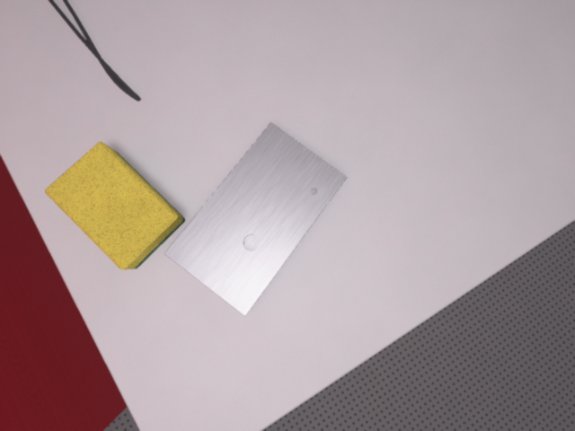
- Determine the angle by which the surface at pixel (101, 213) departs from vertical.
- 90 degrees
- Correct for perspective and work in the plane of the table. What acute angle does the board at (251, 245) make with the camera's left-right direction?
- 53 degrees
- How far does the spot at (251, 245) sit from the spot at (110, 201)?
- 4.6 inches
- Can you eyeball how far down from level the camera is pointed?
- 81 degrees
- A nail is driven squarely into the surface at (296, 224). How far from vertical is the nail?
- 0 degrees
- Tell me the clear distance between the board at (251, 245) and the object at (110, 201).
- 0.4 inches
